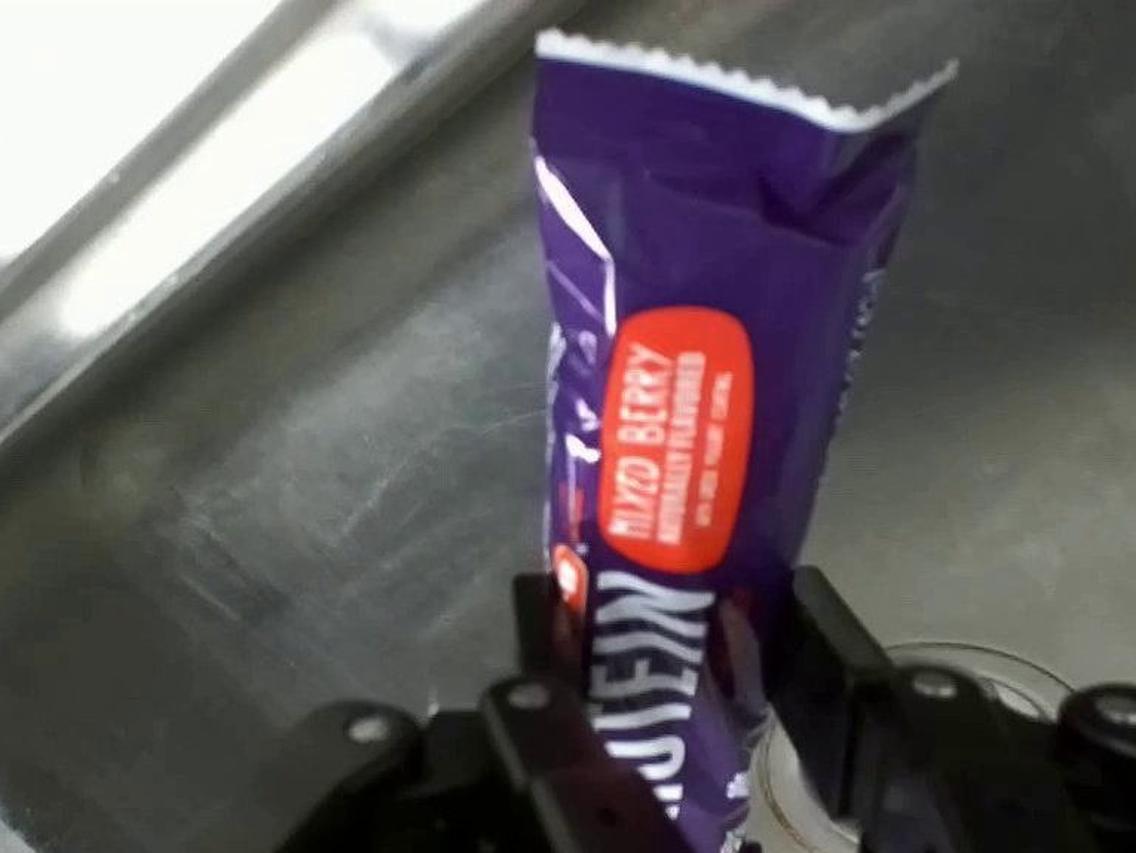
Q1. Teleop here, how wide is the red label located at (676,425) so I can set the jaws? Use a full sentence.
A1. The breadth of the red label located at (676,425) is about 2 cm.

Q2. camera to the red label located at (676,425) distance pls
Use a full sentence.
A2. The camera sees the red label located at (676,425) at a depth of 14 cm.

